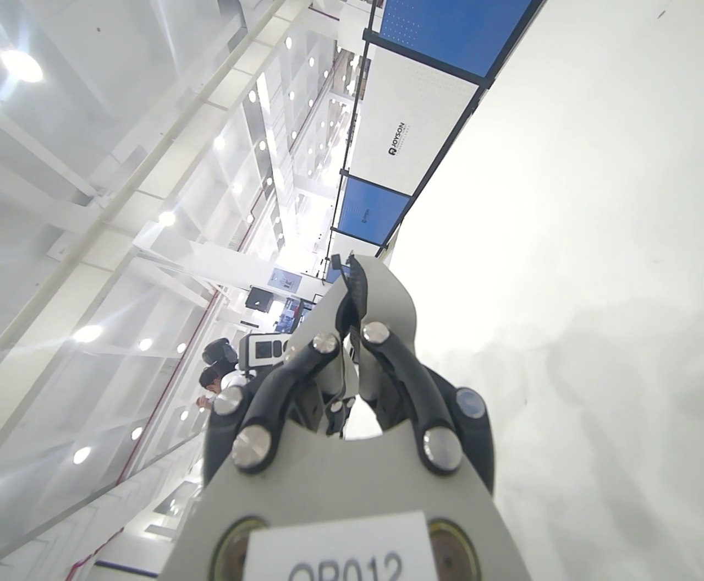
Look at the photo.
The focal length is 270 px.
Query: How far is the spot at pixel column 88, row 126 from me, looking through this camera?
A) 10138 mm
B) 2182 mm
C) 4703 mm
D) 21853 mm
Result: C)
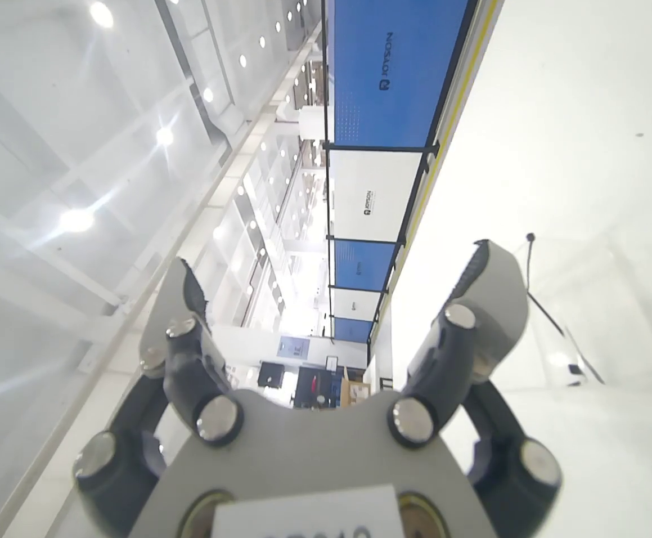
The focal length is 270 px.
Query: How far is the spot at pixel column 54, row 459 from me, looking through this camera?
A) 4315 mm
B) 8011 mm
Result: A)
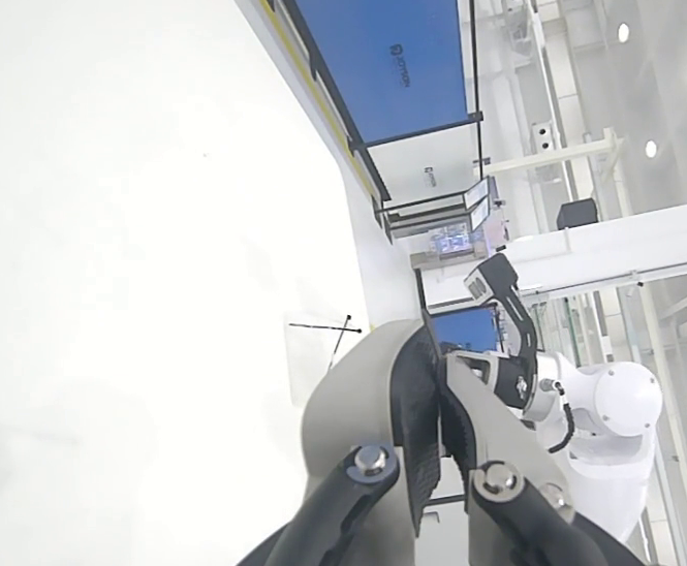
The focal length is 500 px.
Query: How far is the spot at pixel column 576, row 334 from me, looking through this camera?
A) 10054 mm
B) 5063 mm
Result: B)
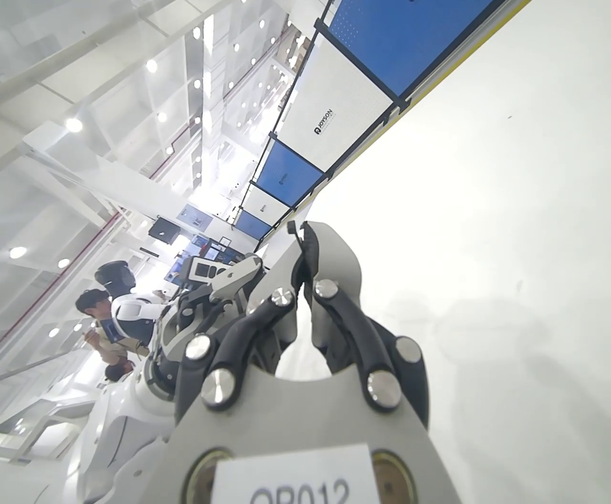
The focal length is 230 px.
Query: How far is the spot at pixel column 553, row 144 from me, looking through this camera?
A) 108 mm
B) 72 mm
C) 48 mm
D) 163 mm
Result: D)
